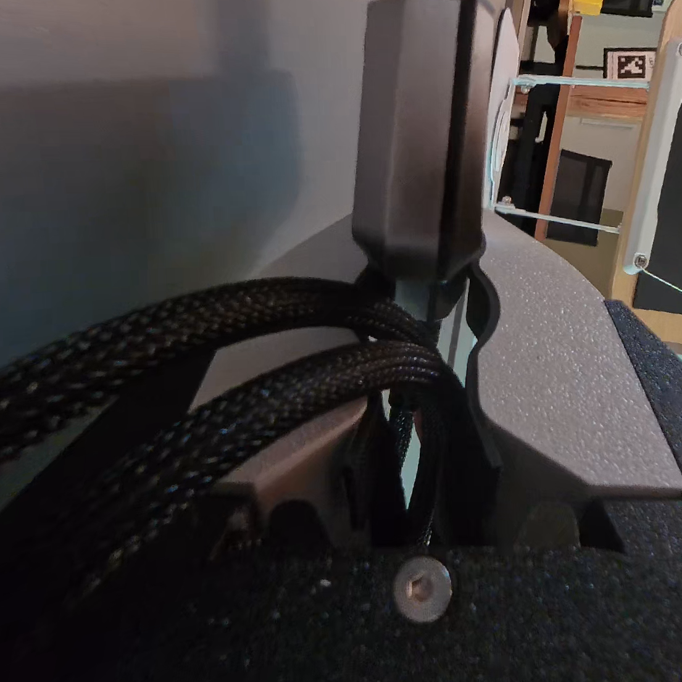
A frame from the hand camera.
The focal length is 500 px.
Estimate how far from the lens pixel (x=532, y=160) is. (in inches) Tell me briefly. 63.2 in from the camera.
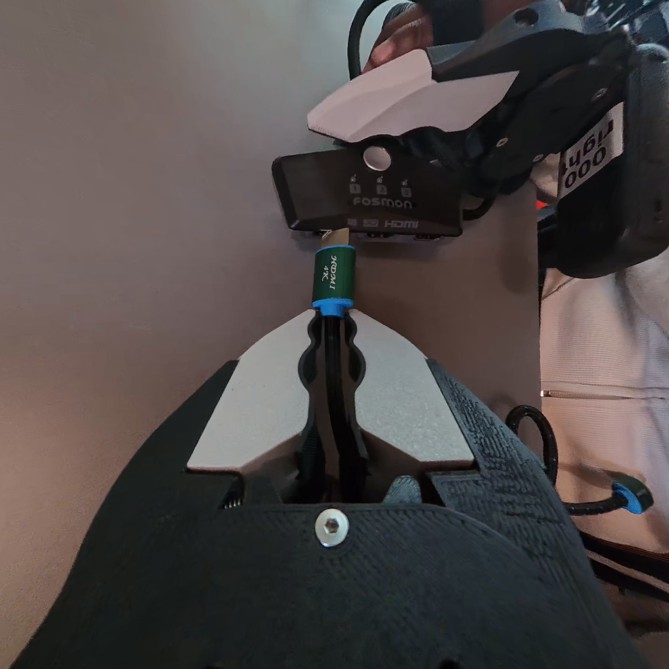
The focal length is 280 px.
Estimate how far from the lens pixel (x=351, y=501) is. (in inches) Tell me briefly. 5.4 in from the camera.
